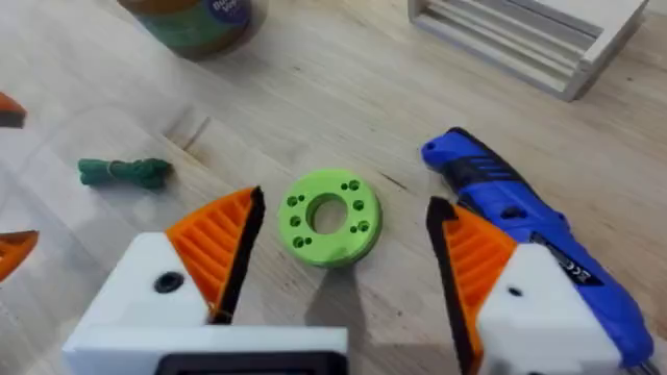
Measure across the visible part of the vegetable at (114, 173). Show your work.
Physical span ≈ 9.1 cm
Endpoints: (81, 173), (169, 173)
Span in pixels = 169 − 81 = 88 px
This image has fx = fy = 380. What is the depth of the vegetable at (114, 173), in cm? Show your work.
Distance from the camera = focal length × physical span / span in pixels = 380 × 9.1 / 88 = 39.3 cm
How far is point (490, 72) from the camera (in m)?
0.371
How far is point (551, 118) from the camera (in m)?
0.341
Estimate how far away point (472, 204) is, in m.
0.298
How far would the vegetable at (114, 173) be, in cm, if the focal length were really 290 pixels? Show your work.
Distance from the camera = focal length × physical span / span in pixels = 290 × 9.1 / 88 = 30.0 cm
